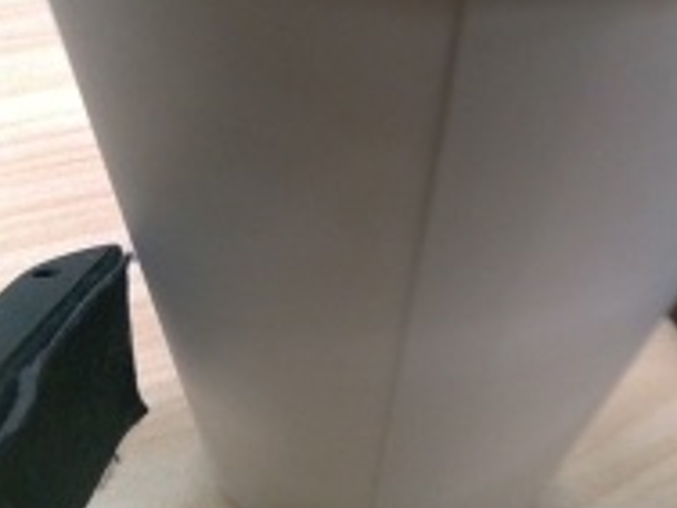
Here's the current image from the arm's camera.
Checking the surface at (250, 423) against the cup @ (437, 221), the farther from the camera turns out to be the surface at (250, 423).
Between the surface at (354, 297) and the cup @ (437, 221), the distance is 0.5 inches.
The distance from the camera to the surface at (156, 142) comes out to 2.7 inches.
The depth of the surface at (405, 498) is 4.0 inches.
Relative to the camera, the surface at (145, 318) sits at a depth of 6.3 inches.
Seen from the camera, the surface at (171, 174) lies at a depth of 2.8 inches.
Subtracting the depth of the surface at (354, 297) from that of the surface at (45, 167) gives 4.8 inches.
